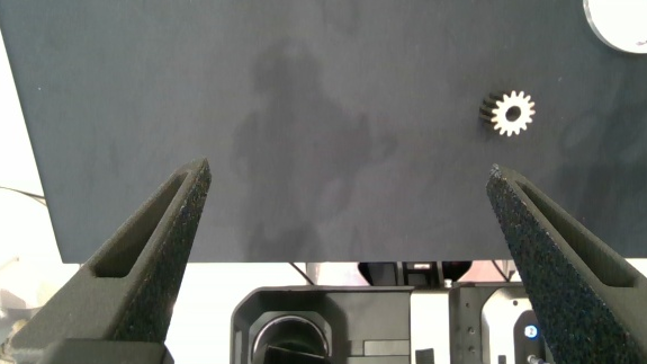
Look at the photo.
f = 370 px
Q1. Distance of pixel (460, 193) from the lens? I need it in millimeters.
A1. 397 mm

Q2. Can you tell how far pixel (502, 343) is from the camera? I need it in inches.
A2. 19.6 in

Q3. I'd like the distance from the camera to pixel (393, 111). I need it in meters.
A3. 0.363 m

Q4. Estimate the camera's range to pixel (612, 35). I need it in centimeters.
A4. 34.7 cm

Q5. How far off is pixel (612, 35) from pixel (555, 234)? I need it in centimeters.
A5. 36.8 cm

